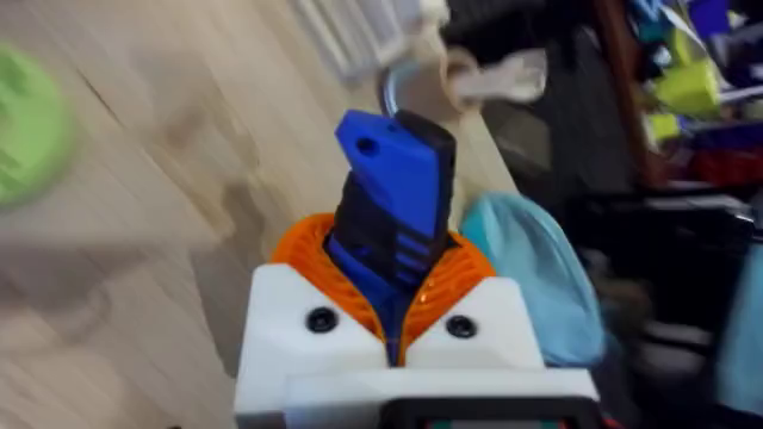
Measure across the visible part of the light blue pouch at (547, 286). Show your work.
True size: about 21.7 cm
Edge pixels: (487, 194), (596, 361)
Size in the image = sqrt((596 - 487)^2 + (361 - 194)^2) = 199 px
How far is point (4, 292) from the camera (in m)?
0.214
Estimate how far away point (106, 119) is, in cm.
25.3
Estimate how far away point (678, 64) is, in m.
1.217
